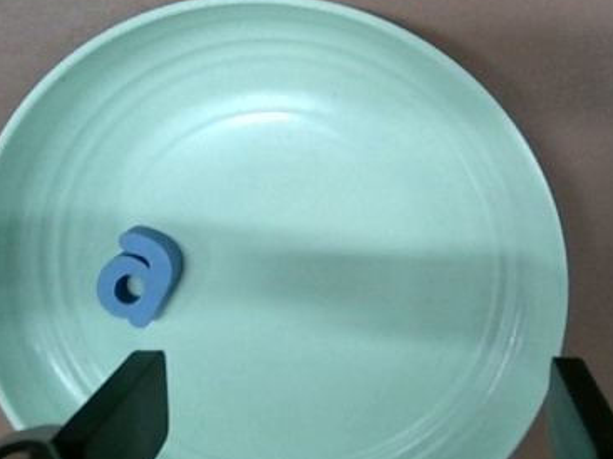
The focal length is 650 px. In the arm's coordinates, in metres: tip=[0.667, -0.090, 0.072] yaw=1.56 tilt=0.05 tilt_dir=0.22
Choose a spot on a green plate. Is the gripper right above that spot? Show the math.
Green plate: pixel (396, 103)
Going straight down, the gripper lands at: (370, 287)
Gap right in the picture: about 0.011 m
Gap up in the picture: about 0.067 m
Picture right, in the arm's axes = (cos(yaw), sin(yaw)) = (cos(1.56), sin(1.56)) = (0.011, 1.000)
Picture up, in the arm's axes = (-sin(yaw), cos(yaw)) = (-1.000, 0.011)
Move = gap right * picture right + gap up * picture up = 0.011 * (0.011, 1.000) + 0.067 * (-1.000, 0.011) = (-0.067, 0.012) m
Goal = tip + move = (0.667, -0.090) + (-0.067, 0.012) = (0.600, -0.078) m
Length of the move = sqrt((-0.067)^2 + 0.012^2) = 0.068 m
Lined up (within 0.02 m)? 0.068 >= 0.02, so no
